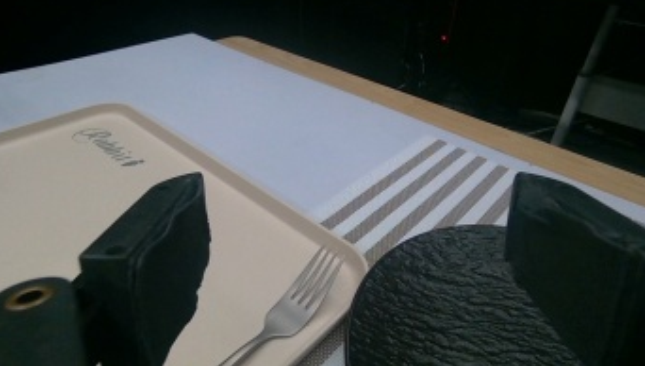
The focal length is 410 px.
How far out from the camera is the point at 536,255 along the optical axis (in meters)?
0.083

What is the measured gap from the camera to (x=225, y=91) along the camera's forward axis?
1.730 feet

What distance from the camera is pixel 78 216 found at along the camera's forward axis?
1.042 feet

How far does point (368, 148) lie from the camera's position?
0.426 metres

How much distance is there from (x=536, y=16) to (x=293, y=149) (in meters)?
1.637

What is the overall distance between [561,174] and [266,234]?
302 mm

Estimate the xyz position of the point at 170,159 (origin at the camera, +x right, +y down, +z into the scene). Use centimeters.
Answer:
(-14.5, -2.3, 38.8)

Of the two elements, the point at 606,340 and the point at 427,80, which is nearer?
the point at 606,340

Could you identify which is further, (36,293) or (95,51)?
(95,51)

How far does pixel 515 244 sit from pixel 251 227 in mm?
248

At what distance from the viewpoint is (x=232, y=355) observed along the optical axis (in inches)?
9.04

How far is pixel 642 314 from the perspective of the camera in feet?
0.209

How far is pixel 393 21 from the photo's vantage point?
172.1cm

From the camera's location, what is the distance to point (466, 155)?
1.378 feet

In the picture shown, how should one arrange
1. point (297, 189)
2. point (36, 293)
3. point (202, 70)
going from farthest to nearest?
point (202, 70) → point (297, 189) → point (36, 293)

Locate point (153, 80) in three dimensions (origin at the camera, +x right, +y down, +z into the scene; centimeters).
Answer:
(-22.9, -14.0, 54.8)

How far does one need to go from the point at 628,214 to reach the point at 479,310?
0.205 meters

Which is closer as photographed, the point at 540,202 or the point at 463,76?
the point at 540,202

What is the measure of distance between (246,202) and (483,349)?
7.99 inches

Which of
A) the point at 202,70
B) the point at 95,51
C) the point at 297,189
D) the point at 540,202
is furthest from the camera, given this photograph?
the point at 95,51

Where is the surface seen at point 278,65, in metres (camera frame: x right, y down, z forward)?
(-0.069, -0.185, 0.636)

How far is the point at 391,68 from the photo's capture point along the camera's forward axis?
1846 millimetres

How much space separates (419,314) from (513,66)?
176.9 centimetres
